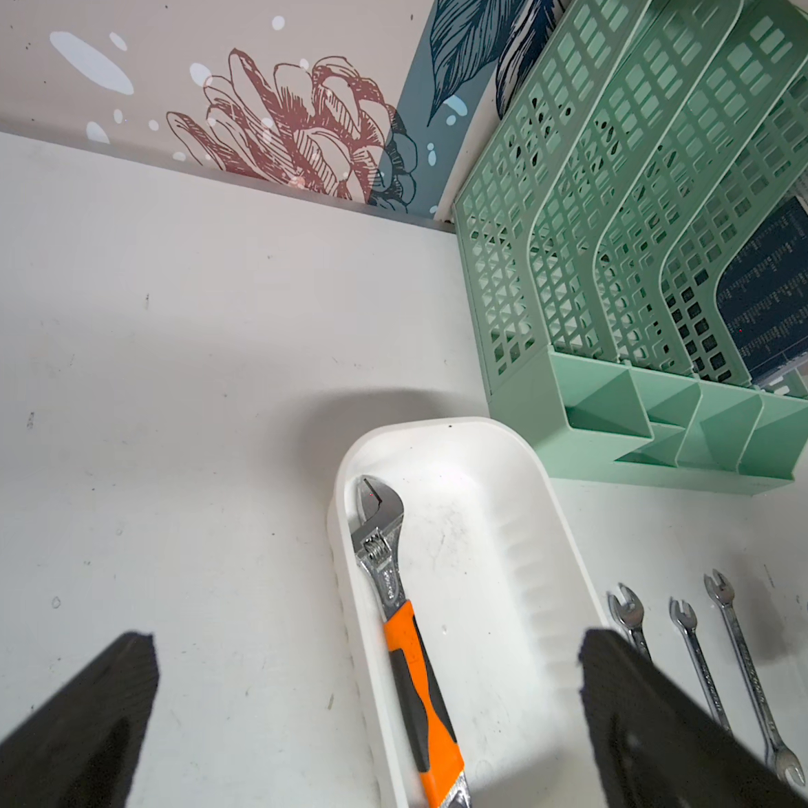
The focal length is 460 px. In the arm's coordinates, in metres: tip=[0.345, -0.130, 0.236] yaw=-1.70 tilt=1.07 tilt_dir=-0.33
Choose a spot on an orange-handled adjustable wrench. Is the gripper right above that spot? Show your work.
Orange-handled adjustable wrench: at (390, 589)
Going straight down, the gripper lands at: (241, 682)
Error right in the picture ≈ 0.092 m
Error up in the picture ≈ 0.052 m
Picture right, in the arm's axes = (cos(yaw), sin(yaw)) = (cos(-1.70), sin(-1.70)) = (-0.129, -0.992)
Picture up, in the arm's axes = (-sin(yaw), cos(yaw)) = (0.992, -0.129)
Move = error right × picture right + error up × picture up = 0.092 × (-0.129, -0.992) + 0.052 × (0.992, -0.129) = (0.040, -0.098) m
Target = tip + move = (0.345, -0.130) + (0.040, -0.098) = (0.385, -0.228) m
Distance to move = √(0.040² + (-0.098)²) = 0.106 m
Lined up (within 0.02 m)? 0.106 ≥ 0.02, so no
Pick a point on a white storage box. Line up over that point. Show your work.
White storage box: at (475, 553)
Going straight down, the gripper lands at: (241, 682)
Error right in the picture ≈ 0.167 m
Error up in the picture ≈ 0.083 m
Picture right, in the arm's axes = (cos(yaw), sin(yaw)) = (cos(-1.70), sin(-1.70)) = (-0.129, -0.992)
Picture up, in the arm's axes = (-sin(yaw), cos(yaw)) = (0.992, -0.129)
Move = error right × picture right + error up × picture up = 0.167 × (-0.129, -0.992) + 0.083 × (0.992, -0.129) = (0.061, -0.176) m
Target = tip + move = (0.345, -0.130) + (0.061, -0.176) = (0.406, -0.306) m
Distance to move = √(0.061² + (-0.176)²) = 0.186 m
Lined up already (within 0.02 m)? 0.186 ≥ 0.02, so no
